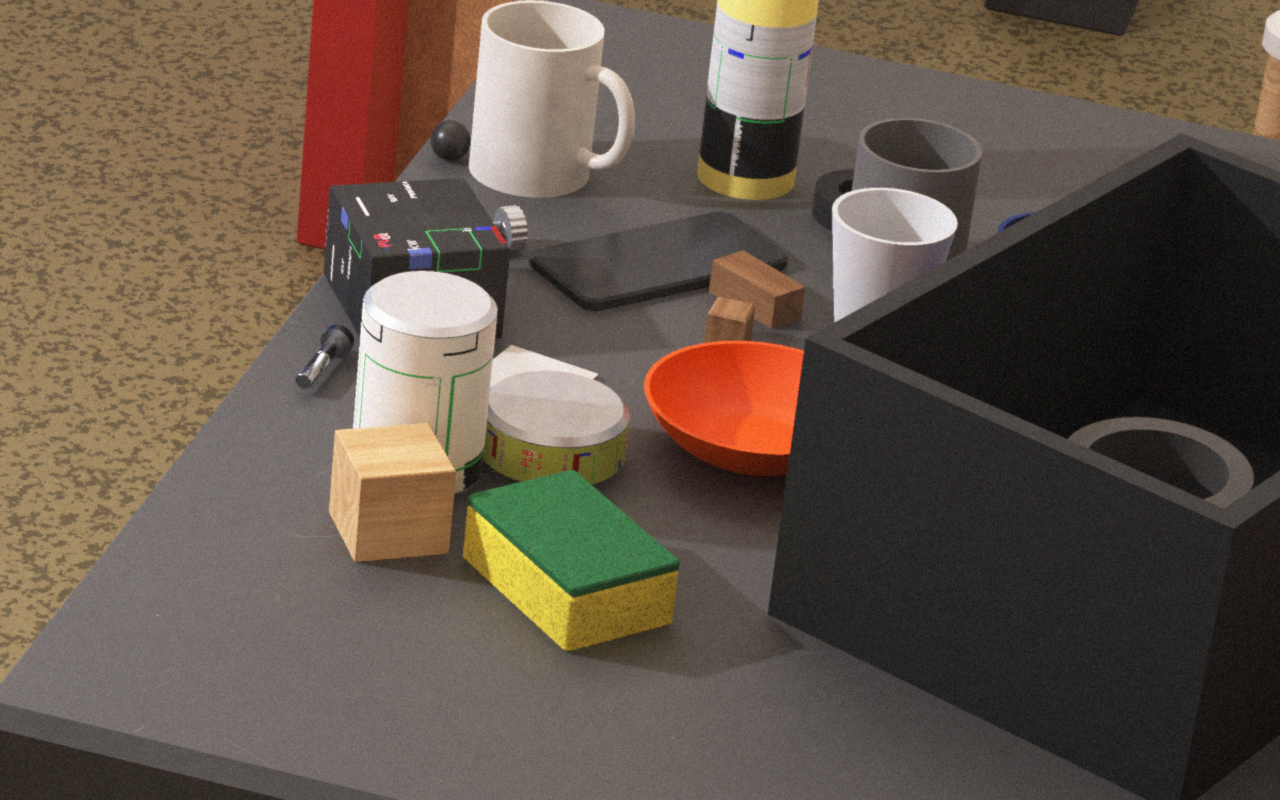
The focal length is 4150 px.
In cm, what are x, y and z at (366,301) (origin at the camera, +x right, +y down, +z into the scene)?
(-15.0, -5.4, 228.2)

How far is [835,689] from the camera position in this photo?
2.185 m

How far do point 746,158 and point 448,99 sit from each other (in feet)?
4.269

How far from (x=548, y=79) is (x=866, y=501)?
1.784 ft

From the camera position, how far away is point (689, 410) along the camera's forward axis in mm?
2416

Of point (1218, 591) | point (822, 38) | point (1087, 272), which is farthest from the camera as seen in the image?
point (822, 38)

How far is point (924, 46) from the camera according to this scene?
4.501m

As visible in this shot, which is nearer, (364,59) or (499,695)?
(499,695)

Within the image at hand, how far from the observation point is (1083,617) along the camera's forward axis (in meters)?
2.109

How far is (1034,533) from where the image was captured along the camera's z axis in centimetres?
211.1

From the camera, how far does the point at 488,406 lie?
2343 mm

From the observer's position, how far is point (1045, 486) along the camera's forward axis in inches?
82.53

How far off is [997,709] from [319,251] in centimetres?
185.9

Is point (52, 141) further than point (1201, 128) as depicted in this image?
Yes

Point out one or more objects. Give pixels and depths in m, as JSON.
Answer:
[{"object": "cube", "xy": [392, 492], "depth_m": 2.232}, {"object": "box", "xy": [411, 239], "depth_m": 2.455}]

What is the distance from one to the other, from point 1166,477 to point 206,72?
2.024m

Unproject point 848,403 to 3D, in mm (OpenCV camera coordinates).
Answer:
(108, 2, 2159)

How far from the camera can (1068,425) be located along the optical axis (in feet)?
7.970
